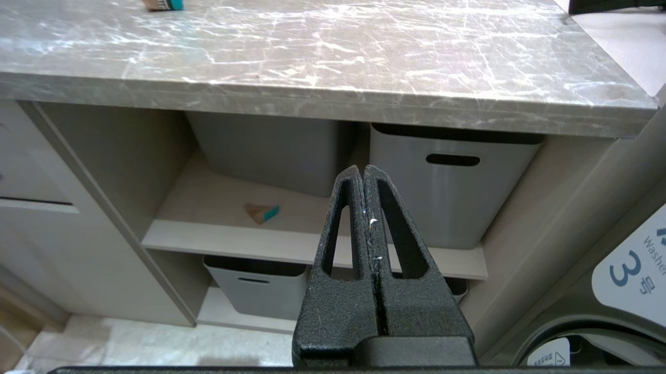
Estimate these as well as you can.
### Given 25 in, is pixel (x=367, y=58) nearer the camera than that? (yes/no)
yes

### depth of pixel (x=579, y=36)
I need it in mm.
420 mm from the camera.

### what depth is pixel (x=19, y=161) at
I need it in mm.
Close to 533 mm.

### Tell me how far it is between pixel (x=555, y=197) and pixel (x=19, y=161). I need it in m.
Straight line: 0.822 m.

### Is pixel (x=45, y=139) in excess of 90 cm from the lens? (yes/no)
no

